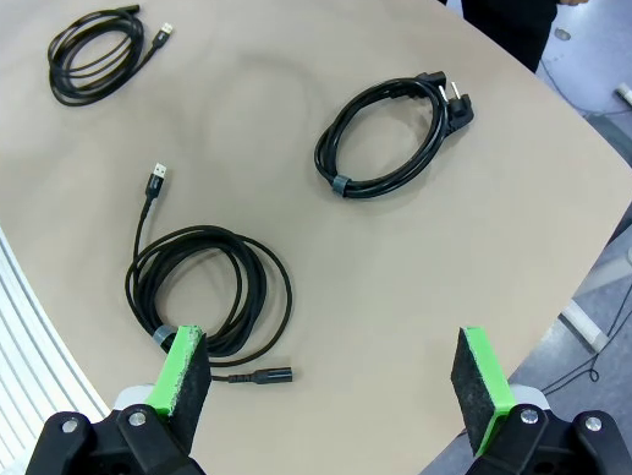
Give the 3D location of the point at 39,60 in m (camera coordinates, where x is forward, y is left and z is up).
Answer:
(0.498, 0.386, 0.244)

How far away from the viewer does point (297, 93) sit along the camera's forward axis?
46.4 cm

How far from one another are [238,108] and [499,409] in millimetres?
426

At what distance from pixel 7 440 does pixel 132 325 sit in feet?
1.170

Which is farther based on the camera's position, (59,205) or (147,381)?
(59,205)

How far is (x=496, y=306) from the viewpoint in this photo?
39.3 centimetres

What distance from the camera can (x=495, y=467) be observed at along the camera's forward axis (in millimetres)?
76

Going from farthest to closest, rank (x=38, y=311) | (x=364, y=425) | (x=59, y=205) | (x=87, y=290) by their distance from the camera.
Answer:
(x=38, y=311) → (x=59, y=205) → (x=87, y=290) → (x=364, y=425)

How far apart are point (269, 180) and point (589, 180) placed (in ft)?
1.168

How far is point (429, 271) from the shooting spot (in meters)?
0.405

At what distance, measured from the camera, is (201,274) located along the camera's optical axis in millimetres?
407

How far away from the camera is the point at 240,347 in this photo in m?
0.380

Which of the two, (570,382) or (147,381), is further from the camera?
(570,382)

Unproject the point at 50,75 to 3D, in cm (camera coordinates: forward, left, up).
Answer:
(47.6, 34.6, 20.9)

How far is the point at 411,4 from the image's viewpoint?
0.506m

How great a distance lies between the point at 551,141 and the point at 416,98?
0.165 m

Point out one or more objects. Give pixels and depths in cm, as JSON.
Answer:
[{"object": "larger coil", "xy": [205, 293], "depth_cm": 40.1}]

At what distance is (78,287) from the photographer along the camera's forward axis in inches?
15.93
